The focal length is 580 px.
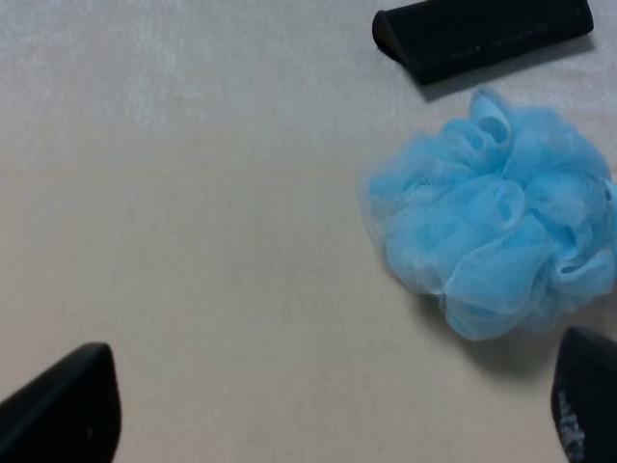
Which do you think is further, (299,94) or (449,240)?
(299,94)

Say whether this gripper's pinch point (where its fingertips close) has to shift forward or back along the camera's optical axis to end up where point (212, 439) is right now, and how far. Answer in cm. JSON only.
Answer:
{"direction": "forward", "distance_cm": 18.8}

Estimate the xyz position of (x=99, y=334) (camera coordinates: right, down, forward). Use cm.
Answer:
(-12.4, 5.7, 34.2)

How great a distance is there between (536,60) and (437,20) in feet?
0.306

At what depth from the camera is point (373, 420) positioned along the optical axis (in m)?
0.322

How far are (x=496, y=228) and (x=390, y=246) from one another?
0.210 ft

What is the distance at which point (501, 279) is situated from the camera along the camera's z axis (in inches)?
11.73

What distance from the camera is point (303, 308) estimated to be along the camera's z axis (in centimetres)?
36.0

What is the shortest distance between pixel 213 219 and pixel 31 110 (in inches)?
6.63

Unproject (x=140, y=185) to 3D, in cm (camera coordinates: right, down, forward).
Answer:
(-11.9, -3.4, 40.2)

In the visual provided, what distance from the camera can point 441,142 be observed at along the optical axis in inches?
13.30

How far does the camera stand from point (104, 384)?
10.1 cm

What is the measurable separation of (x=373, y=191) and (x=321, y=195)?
0.060m

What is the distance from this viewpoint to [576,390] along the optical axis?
0.097 m

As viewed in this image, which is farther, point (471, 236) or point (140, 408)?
point (471, 236)

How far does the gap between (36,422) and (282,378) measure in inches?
10.12

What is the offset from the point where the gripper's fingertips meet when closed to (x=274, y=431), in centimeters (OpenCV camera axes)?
(-2.5, 7.5, 19.2)

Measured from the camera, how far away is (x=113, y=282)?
361 millimetres

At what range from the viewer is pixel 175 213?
392 mm

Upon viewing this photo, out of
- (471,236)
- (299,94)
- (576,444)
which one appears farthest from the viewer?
(299,94)

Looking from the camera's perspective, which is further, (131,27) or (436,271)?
(131,27)

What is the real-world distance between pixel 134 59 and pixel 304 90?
0.139m

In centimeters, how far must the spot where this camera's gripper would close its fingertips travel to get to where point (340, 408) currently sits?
21.2

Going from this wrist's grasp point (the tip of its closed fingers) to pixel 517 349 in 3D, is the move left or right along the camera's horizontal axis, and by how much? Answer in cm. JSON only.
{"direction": "right", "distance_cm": 3.6}

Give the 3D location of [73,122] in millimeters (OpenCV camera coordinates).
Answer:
(-175, -82, 430)

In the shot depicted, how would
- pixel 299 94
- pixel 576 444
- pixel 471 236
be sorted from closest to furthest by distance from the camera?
pixel 576 444, pixel 471 236, pixel 299 94

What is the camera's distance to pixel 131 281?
362 millimetres
